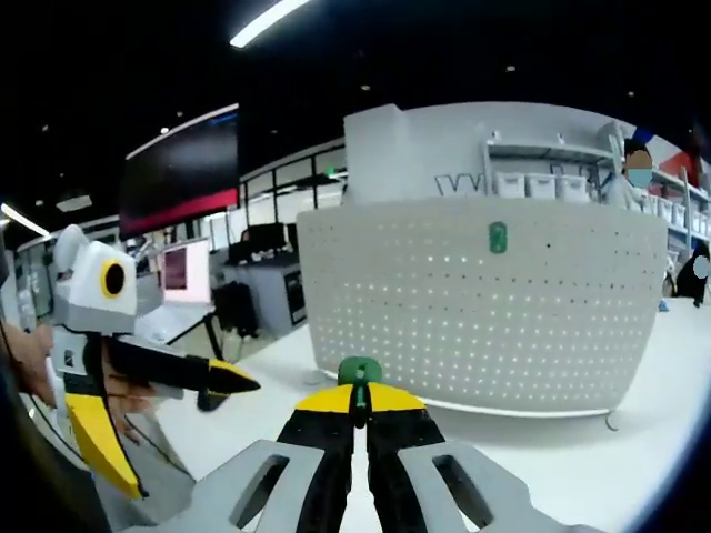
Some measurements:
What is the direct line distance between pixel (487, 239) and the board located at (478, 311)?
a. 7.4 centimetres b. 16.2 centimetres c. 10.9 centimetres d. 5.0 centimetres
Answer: c
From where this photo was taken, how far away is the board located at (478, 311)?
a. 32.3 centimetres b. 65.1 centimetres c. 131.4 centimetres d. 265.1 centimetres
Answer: a
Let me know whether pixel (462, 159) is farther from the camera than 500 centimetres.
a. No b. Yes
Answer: a
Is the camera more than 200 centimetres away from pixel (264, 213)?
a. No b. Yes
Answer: b
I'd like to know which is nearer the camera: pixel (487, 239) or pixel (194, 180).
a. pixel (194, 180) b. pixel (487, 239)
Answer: b
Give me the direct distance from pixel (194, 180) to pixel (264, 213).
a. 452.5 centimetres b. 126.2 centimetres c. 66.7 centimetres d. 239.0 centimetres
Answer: a
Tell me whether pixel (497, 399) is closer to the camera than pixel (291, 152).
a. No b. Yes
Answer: b
